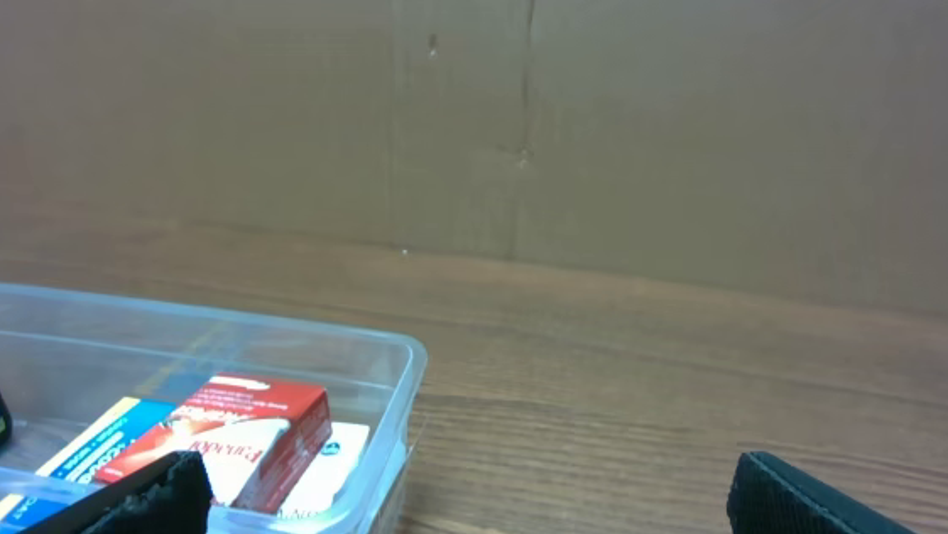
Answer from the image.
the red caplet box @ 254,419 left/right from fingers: Left by 10.2 centimeters.
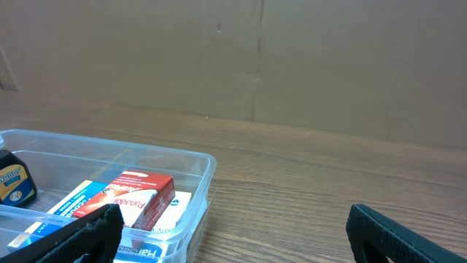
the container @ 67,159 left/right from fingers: Left by 24.1 centimeters.
